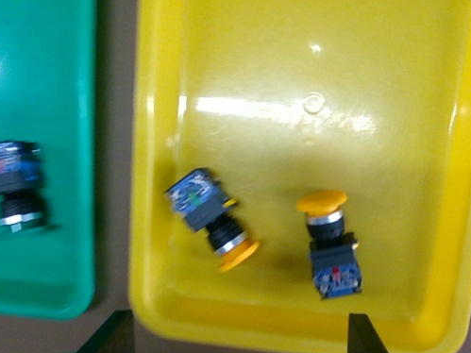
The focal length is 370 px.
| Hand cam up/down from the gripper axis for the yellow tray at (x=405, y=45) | up |
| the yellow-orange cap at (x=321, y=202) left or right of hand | right |
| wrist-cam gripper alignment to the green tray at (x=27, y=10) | left by 19 centimeters, then up by 19 centimeters |
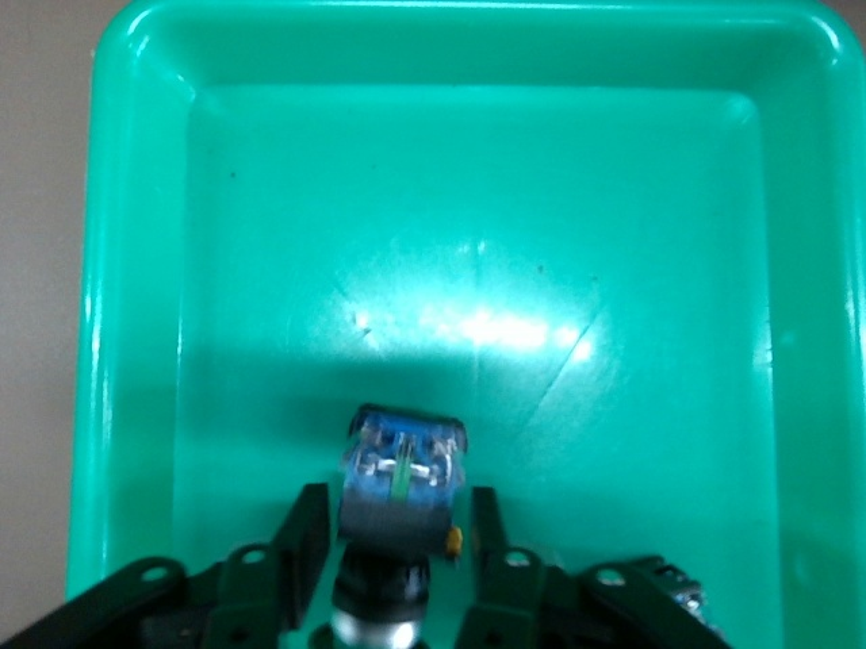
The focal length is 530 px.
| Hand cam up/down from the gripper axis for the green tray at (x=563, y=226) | up |
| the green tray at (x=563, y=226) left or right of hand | right |
